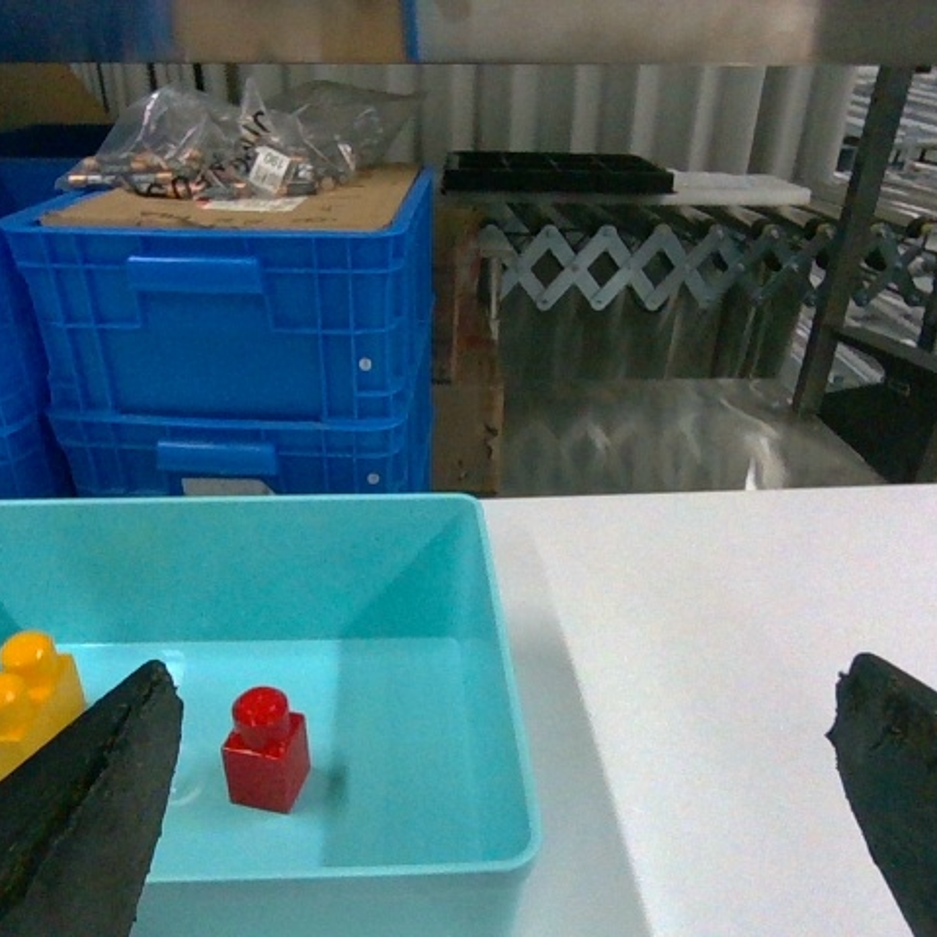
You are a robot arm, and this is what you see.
**For the gripper to line up with the small glossy red plastic brick, what vertical move in the gripper's frame is needed?**
Down: 8.5 in

**how much to nudge the hand left or right for the shallow turquoise plastic tray**
Left: 2.3 in

**What forward distance along the gripper's axis separates the fingertips from the shallow turquoise plastic tray?**
About 11.9 in

**How big is the sideways gap from the hand to the small glossy red plastic brick, and which way?**
Left: 3.3 in

**What's the along-axis gap between the gripper tips and the small glossy red plastic brick?**
About 6.8 in

